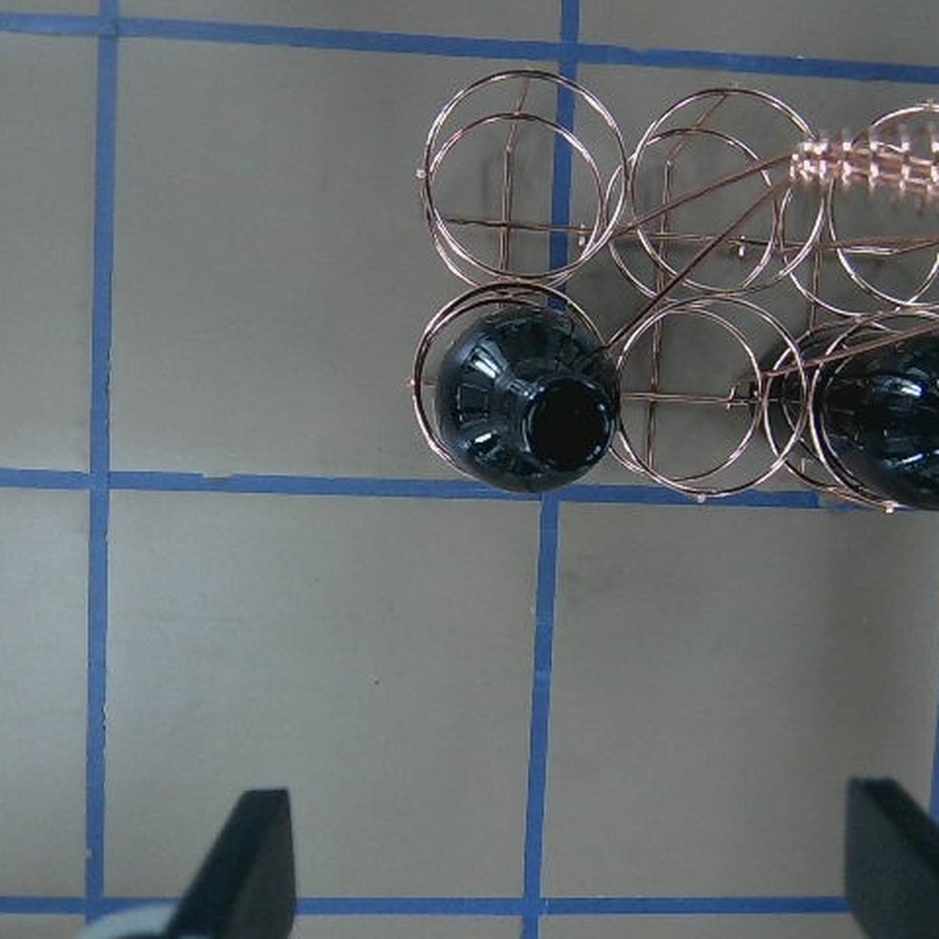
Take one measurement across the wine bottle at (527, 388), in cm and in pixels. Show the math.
True size: about 6.8 cm
Edge pixels: (527, 308), (527, 490)
Apparent size = 490 - 308 = 182 px
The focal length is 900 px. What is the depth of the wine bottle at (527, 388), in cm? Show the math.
Depth = focal length * true size / apparent size = 900 * 6.8 / 182 = 33.6 cm
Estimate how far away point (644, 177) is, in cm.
49.2
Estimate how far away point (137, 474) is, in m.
0.48
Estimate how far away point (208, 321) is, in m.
0.48
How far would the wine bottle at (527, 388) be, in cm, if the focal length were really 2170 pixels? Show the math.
Depth = focal length * true size / apparent size = 2170 * 6.8 / 182 = 81.1 cm
